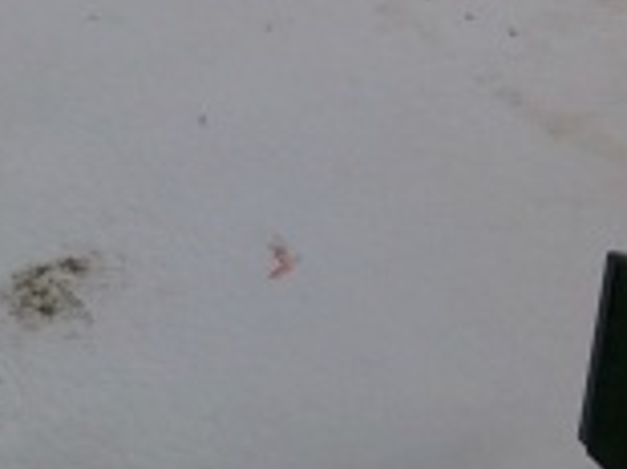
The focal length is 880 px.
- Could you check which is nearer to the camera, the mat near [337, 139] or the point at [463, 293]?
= point at [463, 293]
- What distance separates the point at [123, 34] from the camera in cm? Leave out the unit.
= 27.6
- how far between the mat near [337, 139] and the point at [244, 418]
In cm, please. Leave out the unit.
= 9.5
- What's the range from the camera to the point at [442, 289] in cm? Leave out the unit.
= 21.4
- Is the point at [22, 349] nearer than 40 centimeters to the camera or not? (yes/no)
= yes
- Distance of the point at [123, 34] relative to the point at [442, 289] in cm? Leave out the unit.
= 13.4
